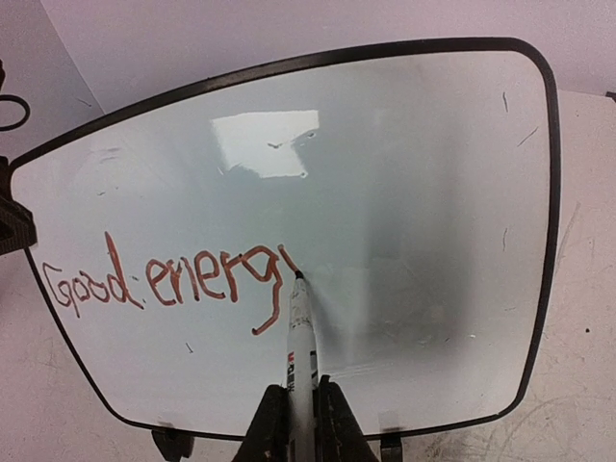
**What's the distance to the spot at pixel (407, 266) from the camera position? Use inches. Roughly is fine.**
Close to 5 in.

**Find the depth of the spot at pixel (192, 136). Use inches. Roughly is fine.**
The camera is 5 in from the spot at pixel (192, 136).

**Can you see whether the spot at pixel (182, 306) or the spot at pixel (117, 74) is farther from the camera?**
My answer is the spot at pixel (117, 74).

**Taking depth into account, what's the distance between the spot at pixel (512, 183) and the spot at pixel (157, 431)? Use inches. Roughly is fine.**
Just about 10 in.

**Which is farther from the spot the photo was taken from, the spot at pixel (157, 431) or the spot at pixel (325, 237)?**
My answer is the spot at pixel (157, 431).

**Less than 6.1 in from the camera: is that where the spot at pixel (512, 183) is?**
yes

